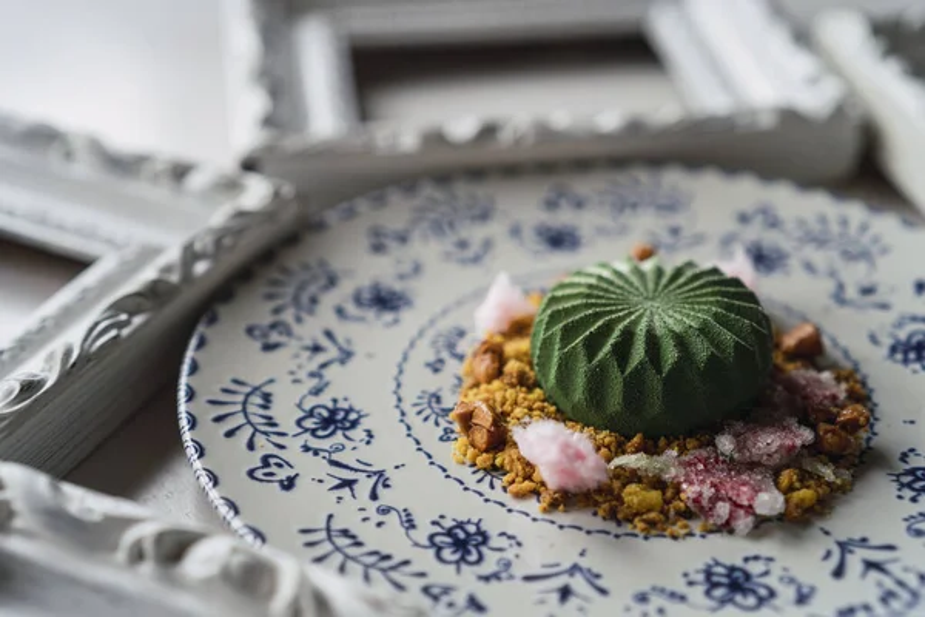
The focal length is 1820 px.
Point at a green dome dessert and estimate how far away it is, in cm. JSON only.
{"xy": [651, 346], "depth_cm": 52.3}
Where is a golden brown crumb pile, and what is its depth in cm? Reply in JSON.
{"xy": [626, 488], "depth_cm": 50.0}
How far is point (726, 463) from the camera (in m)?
0.509
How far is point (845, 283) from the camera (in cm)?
59.6
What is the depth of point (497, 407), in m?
0.531
